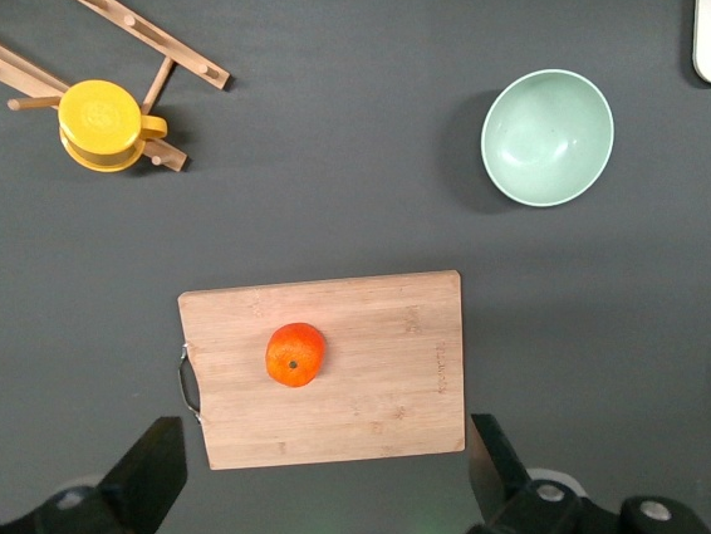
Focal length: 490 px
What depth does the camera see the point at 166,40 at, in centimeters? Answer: 47.8 centimeters
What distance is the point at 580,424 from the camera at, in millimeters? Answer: 627 millimeters
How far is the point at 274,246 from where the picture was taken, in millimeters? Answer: 568 millimeters
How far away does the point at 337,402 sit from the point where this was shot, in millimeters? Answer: 605 millimeters
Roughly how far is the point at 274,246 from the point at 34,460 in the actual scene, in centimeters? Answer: 43.2 centimeters
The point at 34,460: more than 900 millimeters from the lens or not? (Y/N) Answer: N
